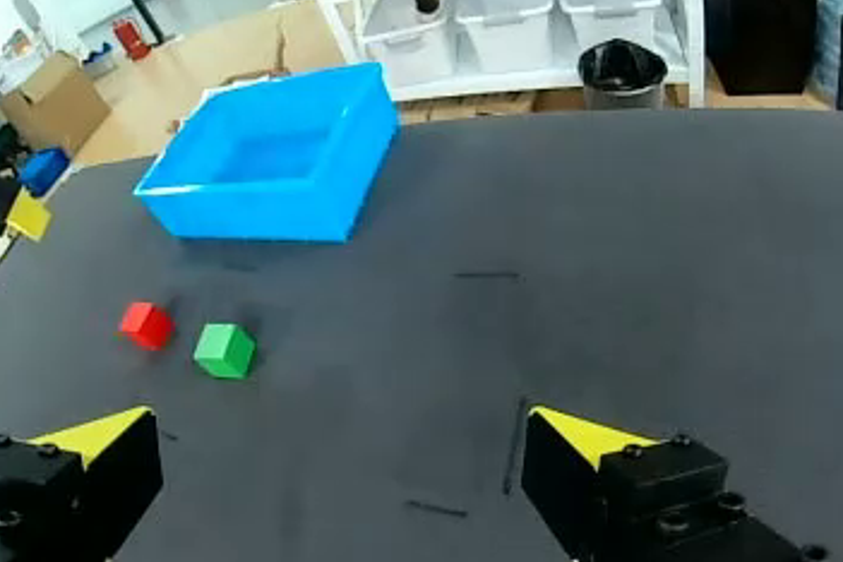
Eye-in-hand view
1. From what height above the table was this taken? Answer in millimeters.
275
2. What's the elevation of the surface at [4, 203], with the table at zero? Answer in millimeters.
191
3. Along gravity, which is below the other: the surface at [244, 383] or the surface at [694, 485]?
surface at [244, 383]
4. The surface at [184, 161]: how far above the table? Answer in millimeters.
46
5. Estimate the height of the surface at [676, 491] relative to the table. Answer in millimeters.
189
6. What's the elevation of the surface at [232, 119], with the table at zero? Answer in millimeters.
36
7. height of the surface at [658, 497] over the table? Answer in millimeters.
190
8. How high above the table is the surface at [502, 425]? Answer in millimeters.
0
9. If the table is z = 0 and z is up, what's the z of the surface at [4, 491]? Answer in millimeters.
230
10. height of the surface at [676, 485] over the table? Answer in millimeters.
189
